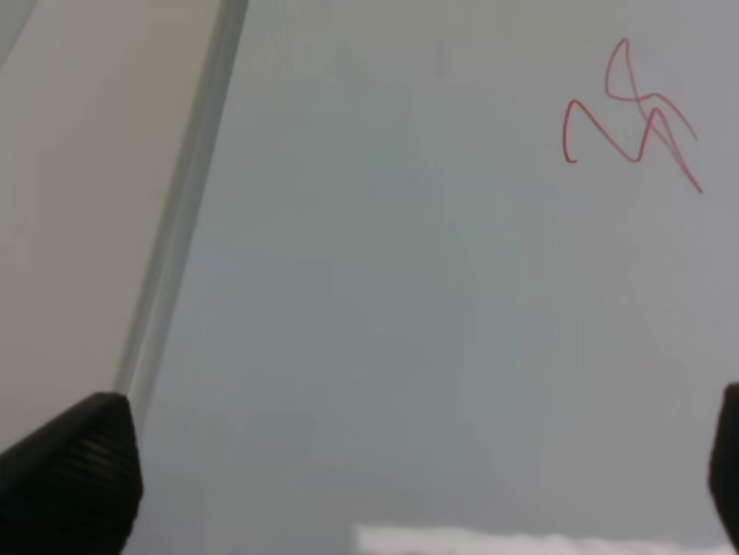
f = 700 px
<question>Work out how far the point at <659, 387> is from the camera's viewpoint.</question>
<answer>15.0 in</answer>
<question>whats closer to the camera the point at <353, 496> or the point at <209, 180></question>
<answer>the point at <353, 496></answer>
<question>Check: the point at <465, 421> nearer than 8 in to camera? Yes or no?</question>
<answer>no</answer>
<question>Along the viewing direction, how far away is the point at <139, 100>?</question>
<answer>20.4 in</answer>
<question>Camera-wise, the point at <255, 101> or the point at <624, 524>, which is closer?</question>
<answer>the point at <624, 524></answer>
